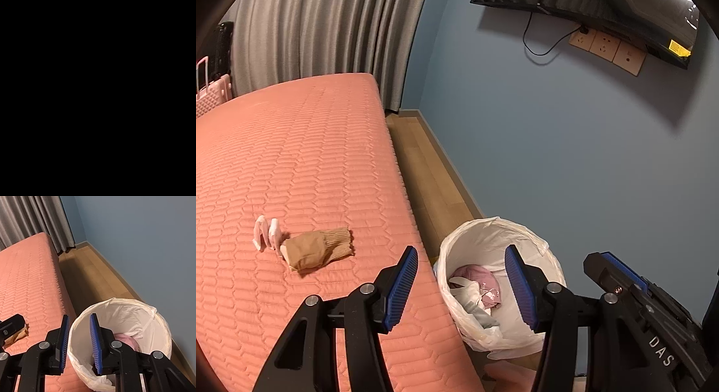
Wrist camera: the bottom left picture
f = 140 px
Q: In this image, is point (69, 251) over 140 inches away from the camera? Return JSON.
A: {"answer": false}
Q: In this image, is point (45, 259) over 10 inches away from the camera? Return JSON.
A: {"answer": true}
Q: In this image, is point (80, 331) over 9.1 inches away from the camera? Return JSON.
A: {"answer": true}
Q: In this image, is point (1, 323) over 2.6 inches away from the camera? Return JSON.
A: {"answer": true}
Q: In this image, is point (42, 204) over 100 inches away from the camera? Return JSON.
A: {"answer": false}
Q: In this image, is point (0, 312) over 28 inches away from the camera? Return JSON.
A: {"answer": false}
